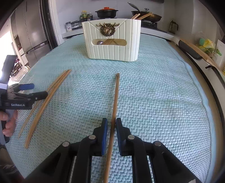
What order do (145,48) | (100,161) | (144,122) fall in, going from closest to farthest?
(100,161) → (144,122) → (145,48)

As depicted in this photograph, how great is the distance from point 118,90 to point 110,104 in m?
0.036

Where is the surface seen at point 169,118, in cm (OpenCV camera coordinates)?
(10.0, 3.7, 12.0)

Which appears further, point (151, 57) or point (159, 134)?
point (151, 57)

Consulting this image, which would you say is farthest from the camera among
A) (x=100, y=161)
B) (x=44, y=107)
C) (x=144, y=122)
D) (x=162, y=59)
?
(x=162, y=59)

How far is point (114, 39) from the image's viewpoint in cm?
18.1

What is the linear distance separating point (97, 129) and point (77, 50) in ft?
1.128

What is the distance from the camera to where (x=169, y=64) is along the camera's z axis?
0.226 meters

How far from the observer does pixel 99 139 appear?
0.078 m

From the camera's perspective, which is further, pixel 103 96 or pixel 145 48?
pixel 145 48

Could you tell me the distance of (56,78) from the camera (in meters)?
0.205

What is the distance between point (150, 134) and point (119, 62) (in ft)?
0.641

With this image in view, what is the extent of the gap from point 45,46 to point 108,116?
110.1 centimetres

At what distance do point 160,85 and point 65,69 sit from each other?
0.854 feet

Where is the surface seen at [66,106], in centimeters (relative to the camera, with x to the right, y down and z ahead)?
(-8.4, 1.7, 14.5)

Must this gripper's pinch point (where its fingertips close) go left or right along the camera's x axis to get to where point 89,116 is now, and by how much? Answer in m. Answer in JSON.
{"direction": "left", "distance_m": 0.035}

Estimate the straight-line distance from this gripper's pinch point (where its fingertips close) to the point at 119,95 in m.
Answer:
0.052

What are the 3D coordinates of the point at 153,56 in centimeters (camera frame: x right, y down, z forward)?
(14.6, -14.0, 24.8)

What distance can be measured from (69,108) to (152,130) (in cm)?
14.3

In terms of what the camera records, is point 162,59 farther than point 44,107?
Yes

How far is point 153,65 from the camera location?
21.9cm

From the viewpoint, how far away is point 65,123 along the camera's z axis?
0.125m

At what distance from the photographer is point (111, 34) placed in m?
0.170

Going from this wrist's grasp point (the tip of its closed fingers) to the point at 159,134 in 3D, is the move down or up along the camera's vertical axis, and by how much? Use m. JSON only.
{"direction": "down", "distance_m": 0.019}

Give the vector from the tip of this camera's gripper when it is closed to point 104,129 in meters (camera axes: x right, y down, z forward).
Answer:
(-0.009, -0.001, -0.035)

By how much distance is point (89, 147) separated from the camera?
0.209 ft

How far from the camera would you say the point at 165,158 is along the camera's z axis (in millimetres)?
48
